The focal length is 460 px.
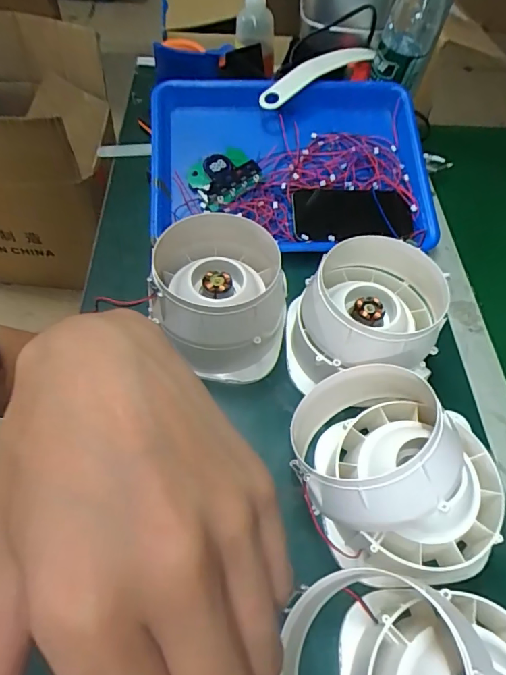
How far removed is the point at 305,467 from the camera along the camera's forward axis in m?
0.331

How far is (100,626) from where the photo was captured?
10.0 cm

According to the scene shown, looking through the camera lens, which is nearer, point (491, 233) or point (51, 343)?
point (51, 343)

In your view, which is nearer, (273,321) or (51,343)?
(51,343)

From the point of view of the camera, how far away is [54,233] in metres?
1.201

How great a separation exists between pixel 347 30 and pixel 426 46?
0.123 meters

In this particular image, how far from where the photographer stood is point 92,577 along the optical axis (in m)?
0.103

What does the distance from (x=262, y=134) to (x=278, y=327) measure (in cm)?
29.6

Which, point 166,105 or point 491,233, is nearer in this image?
point 166,105

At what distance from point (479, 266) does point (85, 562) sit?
3.621 ft

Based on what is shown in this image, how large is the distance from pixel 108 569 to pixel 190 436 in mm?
43

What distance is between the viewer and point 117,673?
0.332 ft

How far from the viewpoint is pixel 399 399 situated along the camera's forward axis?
0.398 m

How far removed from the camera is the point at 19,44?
123.3cm

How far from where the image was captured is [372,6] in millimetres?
640

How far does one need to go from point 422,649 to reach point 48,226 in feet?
3.916

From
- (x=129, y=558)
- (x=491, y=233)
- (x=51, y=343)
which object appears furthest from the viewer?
(x=491, y=233)

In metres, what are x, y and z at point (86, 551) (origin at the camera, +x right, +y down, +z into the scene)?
(-0.038, 0.049, 0.106)

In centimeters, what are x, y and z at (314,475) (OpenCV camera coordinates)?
(4.3, 9.8, 32.8)

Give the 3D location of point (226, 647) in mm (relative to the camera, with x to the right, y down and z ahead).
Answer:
(-7, 77, 114)

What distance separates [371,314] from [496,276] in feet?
2.526

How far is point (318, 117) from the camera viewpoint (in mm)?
612

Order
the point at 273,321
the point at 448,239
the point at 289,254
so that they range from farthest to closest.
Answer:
the point at 448,239 → the point at 289,254 → the point at 273,321
